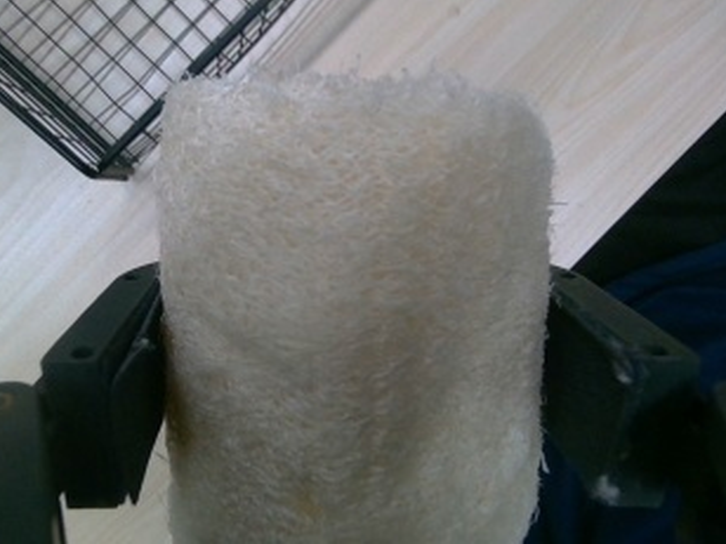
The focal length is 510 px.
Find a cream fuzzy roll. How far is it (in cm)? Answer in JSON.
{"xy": [354, 189], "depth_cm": 6.4}
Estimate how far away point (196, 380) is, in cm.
7.6
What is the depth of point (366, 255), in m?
0.066
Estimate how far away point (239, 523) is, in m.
0.077
